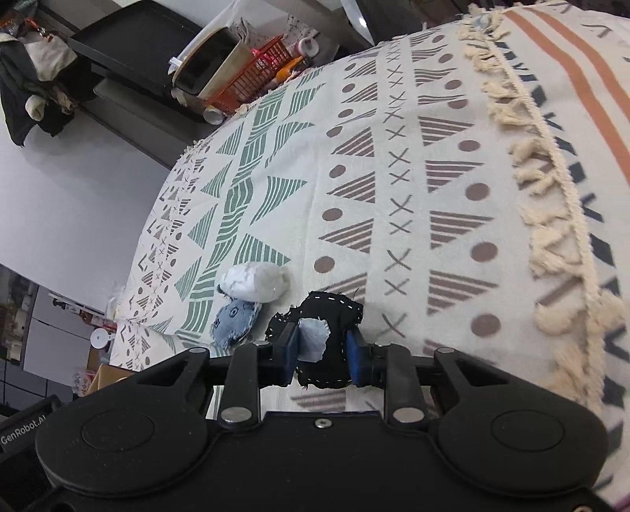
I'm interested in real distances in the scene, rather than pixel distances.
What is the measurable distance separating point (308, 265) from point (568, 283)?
189 millimetres

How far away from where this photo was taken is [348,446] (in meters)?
0.049

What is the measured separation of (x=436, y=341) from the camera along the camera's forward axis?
159 mm

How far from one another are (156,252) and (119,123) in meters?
1.259

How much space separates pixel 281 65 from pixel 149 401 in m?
0.618

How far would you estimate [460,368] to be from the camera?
8.0 cm

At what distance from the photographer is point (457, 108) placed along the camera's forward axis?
20.6cm

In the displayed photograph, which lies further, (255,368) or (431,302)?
(431,302)

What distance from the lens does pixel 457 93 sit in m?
0.219

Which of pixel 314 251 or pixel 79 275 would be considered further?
pixel 79 275

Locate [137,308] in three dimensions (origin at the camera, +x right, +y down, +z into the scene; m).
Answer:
(-0.360, 0.095, 0.483)

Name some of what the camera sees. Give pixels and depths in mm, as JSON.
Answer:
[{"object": "white wad", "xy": [254, 282], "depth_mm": 213}, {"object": "black stitched plush", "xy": [335, 315], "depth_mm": 133}]

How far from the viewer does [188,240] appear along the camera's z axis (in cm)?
42.6

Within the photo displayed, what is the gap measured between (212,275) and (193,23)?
905 mm

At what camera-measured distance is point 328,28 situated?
437 millimetres

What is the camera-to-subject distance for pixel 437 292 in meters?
0.173

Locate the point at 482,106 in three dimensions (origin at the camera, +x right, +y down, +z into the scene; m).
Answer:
(0.132, -0.127, 0.194)

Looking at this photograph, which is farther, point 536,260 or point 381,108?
point 381,108
